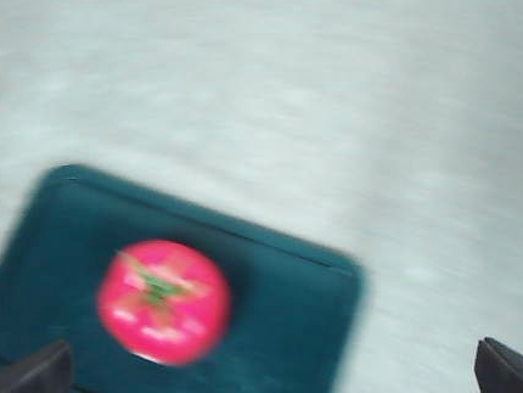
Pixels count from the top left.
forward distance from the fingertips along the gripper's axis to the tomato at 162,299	19.6 cm
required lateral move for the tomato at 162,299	left
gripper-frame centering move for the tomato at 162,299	left by 6.9 cm, down by 9.4 cm
